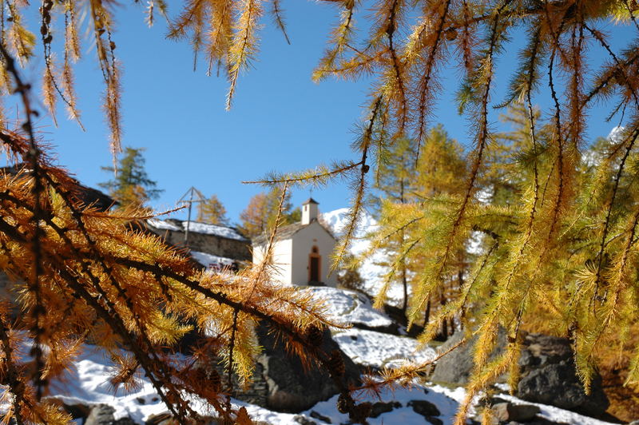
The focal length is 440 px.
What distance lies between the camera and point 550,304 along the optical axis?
204 cm

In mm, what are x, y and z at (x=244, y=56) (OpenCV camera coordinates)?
(-189, -390, 1087)

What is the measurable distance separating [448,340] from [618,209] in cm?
756

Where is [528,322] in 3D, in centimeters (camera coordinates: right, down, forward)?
(386, 203, 803)

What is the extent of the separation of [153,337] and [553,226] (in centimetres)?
119

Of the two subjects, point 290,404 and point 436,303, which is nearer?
point 290,404

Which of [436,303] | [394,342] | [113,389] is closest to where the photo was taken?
[113,389]

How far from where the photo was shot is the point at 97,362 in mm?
6227

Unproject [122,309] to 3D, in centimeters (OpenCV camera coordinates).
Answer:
(-49, 24, 109)

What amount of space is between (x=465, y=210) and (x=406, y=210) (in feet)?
4.41

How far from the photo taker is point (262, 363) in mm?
6012

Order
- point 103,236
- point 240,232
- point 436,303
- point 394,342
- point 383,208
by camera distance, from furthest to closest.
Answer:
point 240,232
point 436,303
point 394,342
point 383,208
point 103,236

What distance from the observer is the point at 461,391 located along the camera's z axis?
23.9ft

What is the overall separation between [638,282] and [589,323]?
0.84 feet

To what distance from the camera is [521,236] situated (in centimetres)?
132

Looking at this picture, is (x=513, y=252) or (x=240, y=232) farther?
(x=240, y=232)

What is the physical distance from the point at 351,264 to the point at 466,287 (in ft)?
1.93

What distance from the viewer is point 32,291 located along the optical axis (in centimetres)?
71

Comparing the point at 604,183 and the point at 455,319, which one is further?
the point at 455,319

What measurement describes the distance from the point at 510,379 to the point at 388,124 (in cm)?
180

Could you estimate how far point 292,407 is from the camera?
5.65 m

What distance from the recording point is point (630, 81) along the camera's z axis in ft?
4.16

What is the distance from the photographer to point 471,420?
5.94 meters
